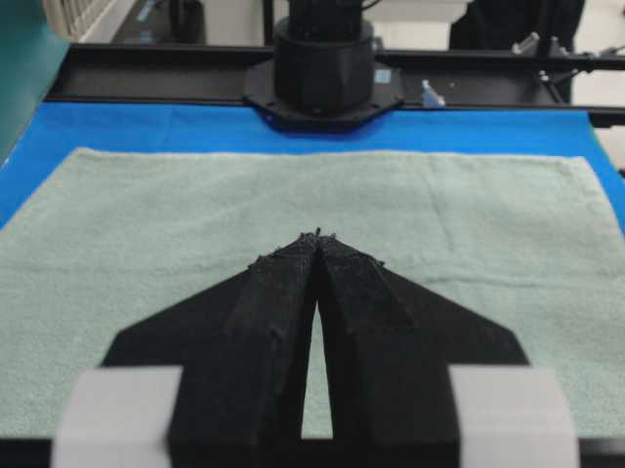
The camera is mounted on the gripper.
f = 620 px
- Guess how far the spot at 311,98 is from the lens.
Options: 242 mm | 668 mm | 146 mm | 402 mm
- 668 mm
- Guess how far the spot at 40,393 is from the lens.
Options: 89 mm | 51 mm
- 89 mm
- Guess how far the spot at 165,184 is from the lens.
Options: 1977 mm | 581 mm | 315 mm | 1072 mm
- 581 mm
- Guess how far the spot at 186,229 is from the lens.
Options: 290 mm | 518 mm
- 518 mm
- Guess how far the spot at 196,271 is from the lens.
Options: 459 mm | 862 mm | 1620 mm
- 459 mm
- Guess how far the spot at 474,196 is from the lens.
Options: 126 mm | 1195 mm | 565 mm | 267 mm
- 565 mm
